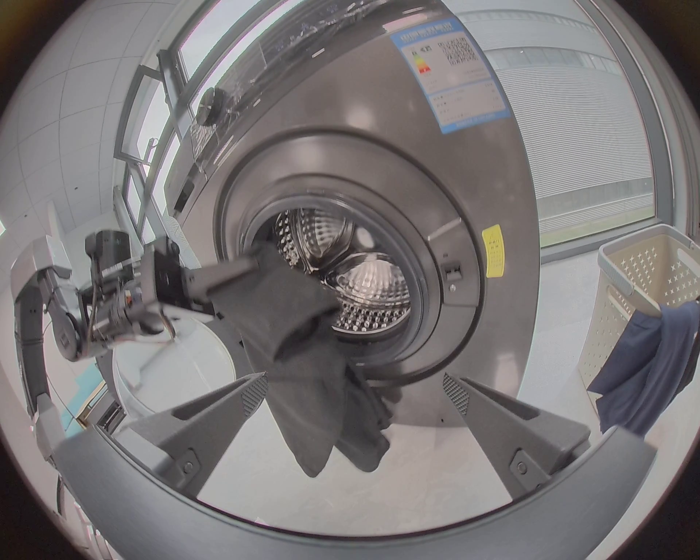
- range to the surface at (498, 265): 0.165 m
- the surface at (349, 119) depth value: 0.145 m
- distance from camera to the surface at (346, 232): 0.529 m
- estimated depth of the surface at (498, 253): 0.160 m
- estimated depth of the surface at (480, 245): 0.164 m
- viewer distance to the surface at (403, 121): 0.132 m
